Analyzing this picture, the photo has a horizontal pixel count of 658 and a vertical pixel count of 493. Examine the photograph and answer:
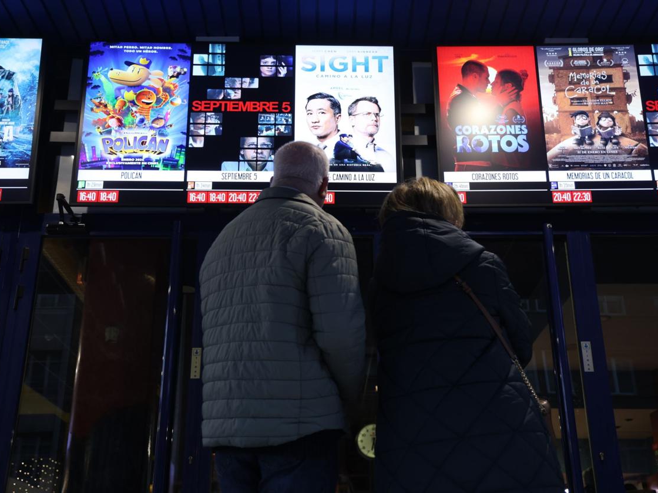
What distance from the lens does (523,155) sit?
4108mm

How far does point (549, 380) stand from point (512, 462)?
2.20 metres

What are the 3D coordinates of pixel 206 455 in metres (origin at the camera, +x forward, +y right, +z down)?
(3.75, -0.64, 1.09)

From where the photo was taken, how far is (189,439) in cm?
379

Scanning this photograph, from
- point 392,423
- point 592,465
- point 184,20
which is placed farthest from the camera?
point 184,20

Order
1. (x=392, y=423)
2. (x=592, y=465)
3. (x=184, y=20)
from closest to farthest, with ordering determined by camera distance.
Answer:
(x=392, y=423) < (x=592, y=465) < (x=184, y=20)

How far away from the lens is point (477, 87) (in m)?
4.32

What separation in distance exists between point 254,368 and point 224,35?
3039 millimetres

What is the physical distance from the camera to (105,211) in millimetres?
4245

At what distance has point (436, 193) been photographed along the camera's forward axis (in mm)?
2327

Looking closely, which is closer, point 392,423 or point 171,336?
point 392,423

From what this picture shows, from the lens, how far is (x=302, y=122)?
4.20 m

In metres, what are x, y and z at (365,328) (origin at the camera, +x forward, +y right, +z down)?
(2.03, 0.10, 0.23)

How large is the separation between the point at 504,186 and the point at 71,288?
2.53m

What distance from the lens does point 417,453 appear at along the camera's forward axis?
1.91 m

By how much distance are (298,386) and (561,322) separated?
7.95 feet

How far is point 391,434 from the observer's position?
1.98 metres

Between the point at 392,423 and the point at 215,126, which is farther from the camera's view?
the point at 215,126

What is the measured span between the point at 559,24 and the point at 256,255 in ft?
10.3

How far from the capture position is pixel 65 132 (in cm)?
434

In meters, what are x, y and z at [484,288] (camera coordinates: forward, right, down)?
(2.07, 0.45, 0.12)

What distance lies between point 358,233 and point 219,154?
0.92m

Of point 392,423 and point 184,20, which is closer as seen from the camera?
point 392,423
